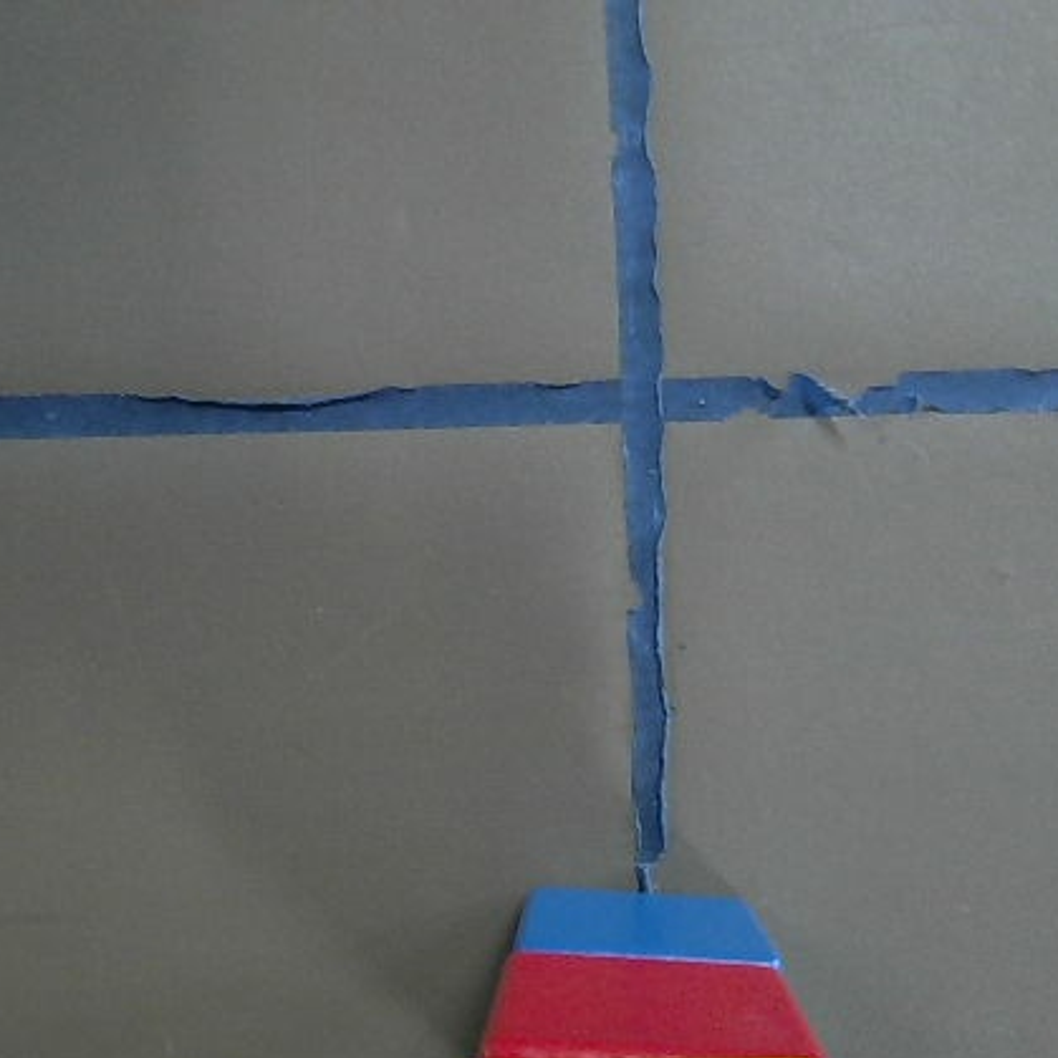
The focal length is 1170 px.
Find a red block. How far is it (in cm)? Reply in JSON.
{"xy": [561, 1008], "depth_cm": 19.0}
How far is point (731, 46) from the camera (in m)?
0.271
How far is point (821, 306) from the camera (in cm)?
26.9
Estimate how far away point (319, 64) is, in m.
0.271
